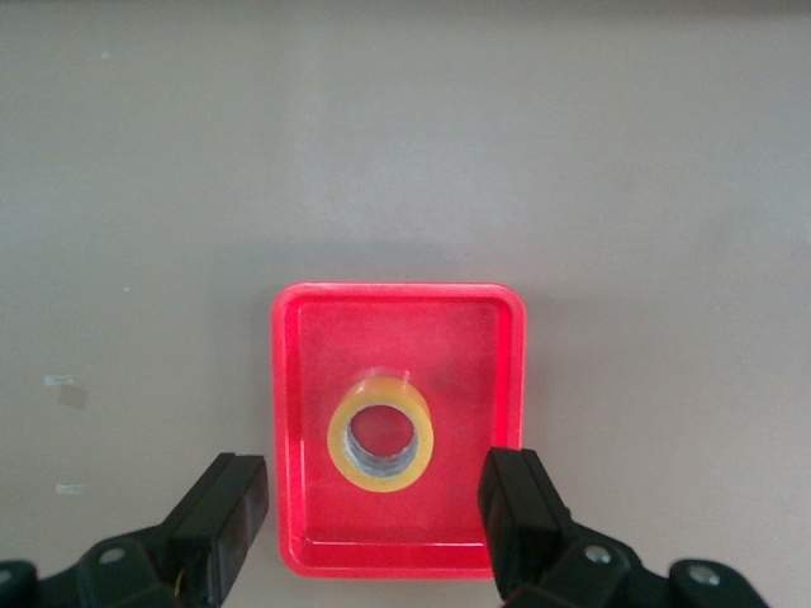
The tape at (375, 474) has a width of 10.6 centimetres.
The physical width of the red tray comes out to 26.3 centimetres.
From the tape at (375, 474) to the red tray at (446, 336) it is 16.5 centimetres.
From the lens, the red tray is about 54.0 centimetres away.
